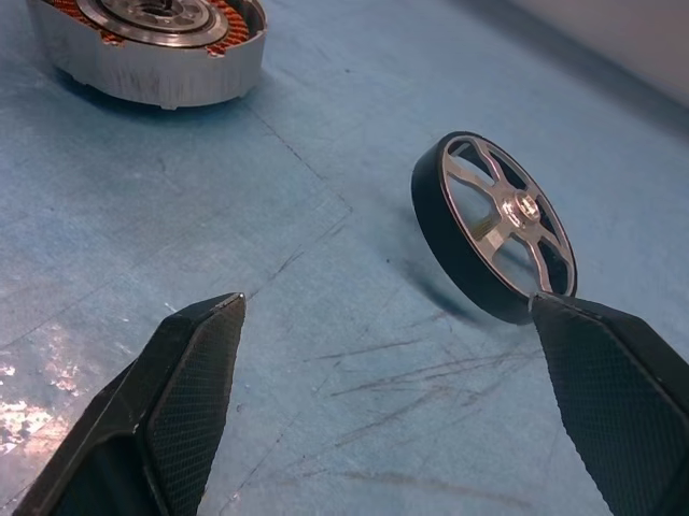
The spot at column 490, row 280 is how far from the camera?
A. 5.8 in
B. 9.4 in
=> A. 5.8 in
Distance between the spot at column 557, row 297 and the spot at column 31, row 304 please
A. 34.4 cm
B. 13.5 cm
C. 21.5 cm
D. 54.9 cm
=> B. 13.5 cm
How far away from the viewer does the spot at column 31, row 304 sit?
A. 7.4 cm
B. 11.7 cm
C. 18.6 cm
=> B. 11.7 cm
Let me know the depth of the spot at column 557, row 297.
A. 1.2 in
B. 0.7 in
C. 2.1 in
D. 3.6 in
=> D. 3.6 in
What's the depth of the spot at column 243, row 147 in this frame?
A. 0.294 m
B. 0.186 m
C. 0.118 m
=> B. 0.186 m
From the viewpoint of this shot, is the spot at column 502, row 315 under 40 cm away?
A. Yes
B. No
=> A. Yes
